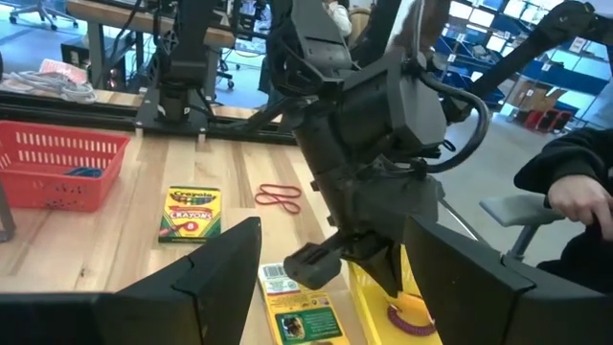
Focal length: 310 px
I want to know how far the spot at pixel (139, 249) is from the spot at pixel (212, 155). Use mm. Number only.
242
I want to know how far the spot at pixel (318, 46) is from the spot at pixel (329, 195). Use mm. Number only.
133
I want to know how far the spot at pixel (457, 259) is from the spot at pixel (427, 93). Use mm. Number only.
189
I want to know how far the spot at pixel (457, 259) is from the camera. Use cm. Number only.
7.6
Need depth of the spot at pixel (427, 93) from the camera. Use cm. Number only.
23.6
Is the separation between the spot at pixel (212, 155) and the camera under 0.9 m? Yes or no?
Yes.
